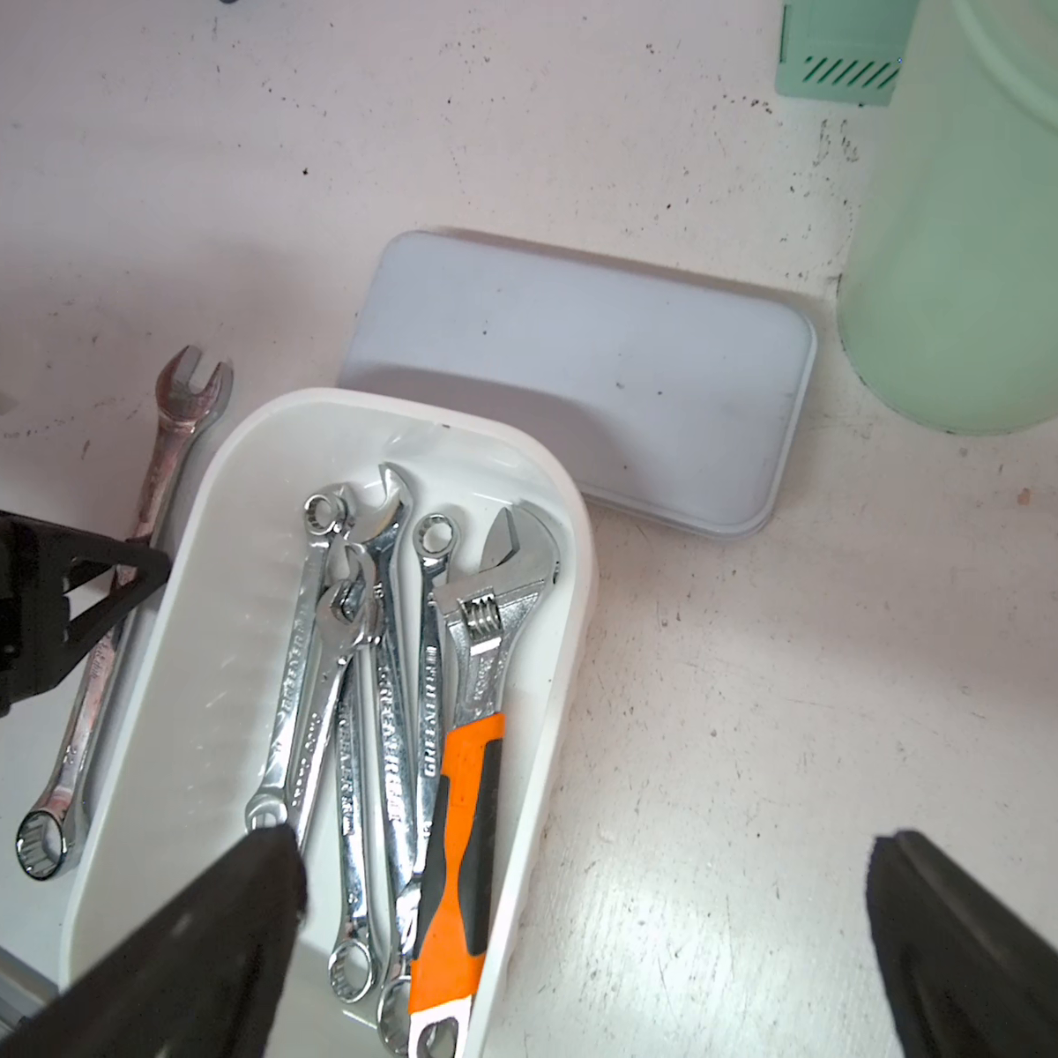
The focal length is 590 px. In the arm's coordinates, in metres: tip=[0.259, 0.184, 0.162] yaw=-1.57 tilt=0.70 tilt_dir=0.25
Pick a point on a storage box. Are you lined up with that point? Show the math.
Storage box: pixel (219, 640)
Where the gripper would land if lowered straight down: (684, 744)
Error right in the picture ~ -0.201 m
Error up in the picture ~ 0.038 m
Picture right, in the arm's axes = (cos(yaw), sin(yaw)) = (cos(-1.57), sin(-1.57)) = (0.001, -1.000)
Picture up, in the arm's axes = (-sin(yaw), cos(yaw)) = (1.000, 0.001)
Move = error right * picture right + error up * picture up = -0.201 * (0.001, -1.000) + 0.038 * (1.000, 0.001) = (0.038, 0.201) m
Goal = tip + move = (0.259, 0.184) + (0.038, 0.201) = (0.297, 0.385) m
Length of the move = sqrt(0.038**2 + 0.201**2) = 0.205 m
Lined up (within 0.02 m)? 0.205 >= 0.02, so no
